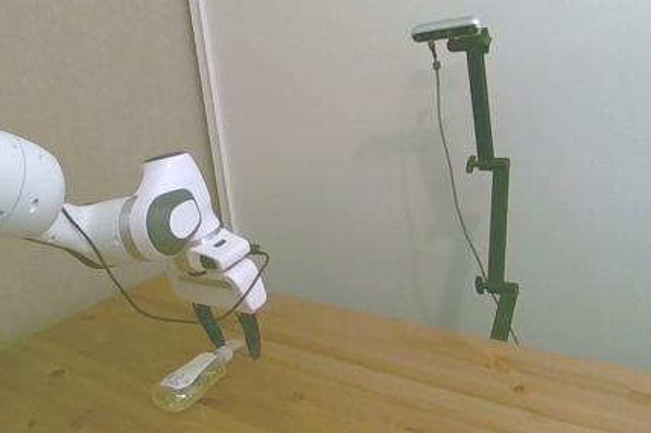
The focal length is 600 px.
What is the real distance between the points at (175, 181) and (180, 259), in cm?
12.8
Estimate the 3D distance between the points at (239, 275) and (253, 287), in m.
0.029
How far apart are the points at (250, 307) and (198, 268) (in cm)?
9.7
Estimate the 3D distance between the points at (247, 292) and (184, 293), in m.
0.167
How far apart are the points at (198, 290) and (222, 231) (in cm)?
11.4
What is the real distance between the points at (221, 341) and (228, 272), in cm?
19.9
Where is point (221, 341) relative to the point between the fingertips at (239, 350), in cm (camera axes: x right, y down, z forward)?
-3.2, -1.0, 2.4
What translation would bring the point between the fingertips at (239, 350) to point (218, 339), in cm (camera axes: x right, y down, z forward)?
-3.7, -1.3, 2.0
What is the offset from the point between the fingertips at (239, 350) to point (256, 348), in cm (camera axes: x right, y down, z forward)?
2.8, -1.3, -4.3
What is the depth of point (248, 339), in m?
0.931
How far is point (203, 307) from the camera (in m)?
0.987
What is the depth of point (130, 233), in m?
0.796
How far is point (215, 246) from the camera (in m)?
0.885
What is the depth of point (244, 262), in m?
0.882
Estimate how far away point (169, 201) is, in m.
0.803
